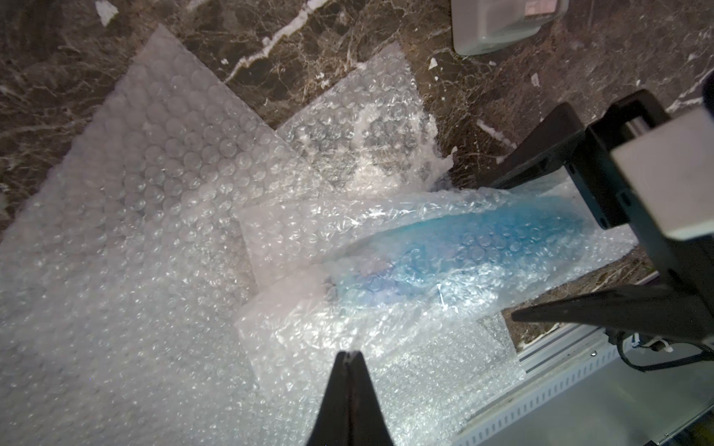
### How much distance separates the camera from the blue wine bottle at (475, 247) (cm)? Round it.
Around 17 cm.

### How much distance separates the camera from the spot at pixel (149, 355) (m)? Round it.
Around 0.19 m.

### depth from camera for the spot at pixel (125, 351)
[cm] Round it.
Its depth is about 18 cm.

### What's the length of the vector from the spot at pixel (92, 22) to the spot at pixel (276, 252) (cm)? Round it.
I get 15 cm.

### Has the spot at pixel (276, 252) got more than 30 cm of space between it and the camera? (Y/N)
N

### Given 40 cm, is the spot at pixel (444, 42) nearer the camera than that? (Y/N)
Y

